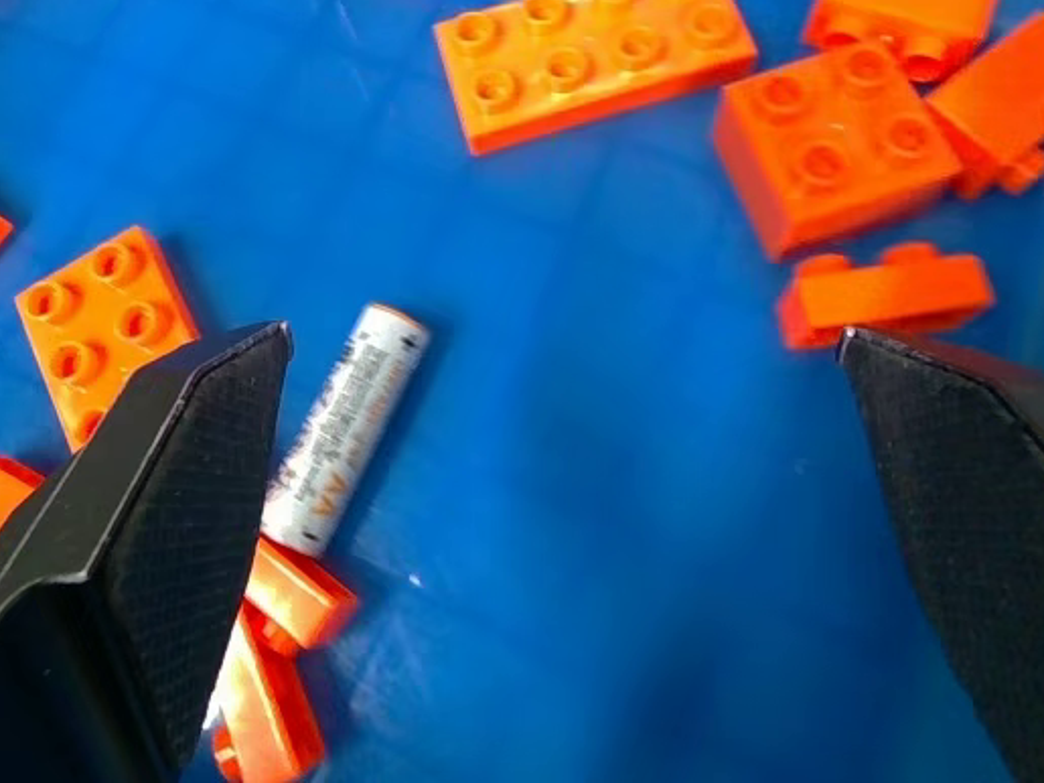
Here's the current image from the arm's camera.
Determine the length of the battery. In cm, please. Answer: It measures roughly 4.7 cm.
Give your best guess for how wide the battery is. In cm, please. Answer: About 1.3 cm, judging by the image.
